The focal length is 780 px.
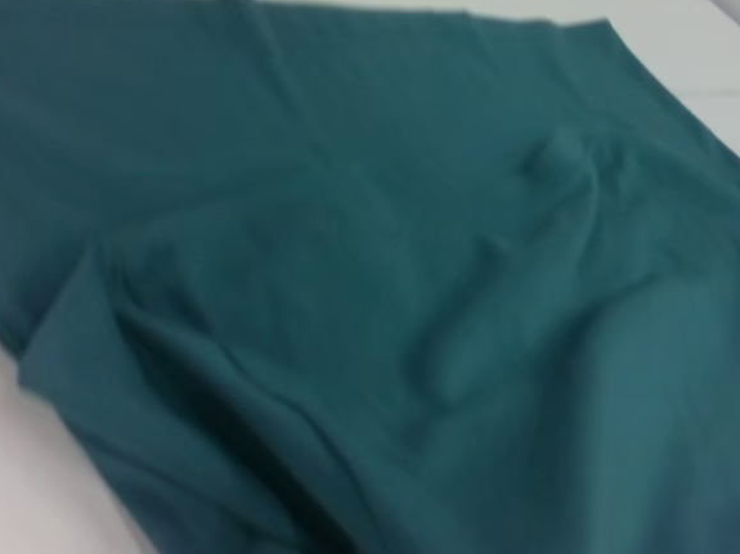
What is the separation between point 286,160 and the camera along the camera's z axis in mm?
385

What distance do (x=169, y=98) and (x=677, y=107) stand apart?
0.406 m

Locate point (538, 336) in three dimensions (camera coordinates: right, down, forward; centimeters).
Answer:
(7.9, 2.8, 36.5)

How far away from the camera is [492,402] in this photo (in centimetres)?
32.3

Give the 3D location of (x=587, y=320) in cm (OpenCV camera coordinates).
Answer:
(10.7, 2.2, 38.5)

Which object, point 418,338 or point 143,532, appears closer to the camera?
point 143,532

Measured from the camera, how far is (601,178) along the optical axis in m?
0.495

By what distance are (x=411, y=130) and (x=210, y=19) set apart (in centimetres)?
12.9

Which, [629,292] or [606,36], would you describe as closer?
[629,292]

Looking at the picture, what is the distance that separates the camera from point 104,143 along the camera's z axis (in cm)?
34.3

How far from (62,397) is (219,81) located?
8.31 inches

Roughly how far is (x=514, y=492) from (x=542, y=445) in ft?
0.096

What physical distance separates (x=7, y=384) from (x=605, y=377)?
246 mm

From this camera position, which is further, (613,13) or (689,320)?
(613,13)

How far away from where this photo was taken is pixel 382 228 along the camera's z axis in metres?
0.378

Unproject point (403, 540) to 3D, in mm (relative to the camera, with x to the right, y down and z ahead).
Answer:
(11, 87, 259)

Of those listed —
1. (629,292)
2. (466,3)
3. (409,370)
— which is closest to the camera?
(409,370)

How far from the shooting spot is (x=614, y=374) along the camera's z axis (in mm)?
361

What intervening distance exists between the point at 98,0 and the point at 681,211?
1.201ft

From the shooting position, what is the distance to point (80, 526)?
22.9cm

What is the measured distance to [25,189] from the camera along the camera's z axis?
1.010 ft

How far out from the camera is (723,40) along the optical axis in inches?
30.94

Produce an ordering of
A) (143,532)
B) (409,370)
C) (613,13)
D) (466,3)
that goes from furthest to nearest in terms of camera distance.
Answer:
(613,13), (466,3), (409,370), (143,532)
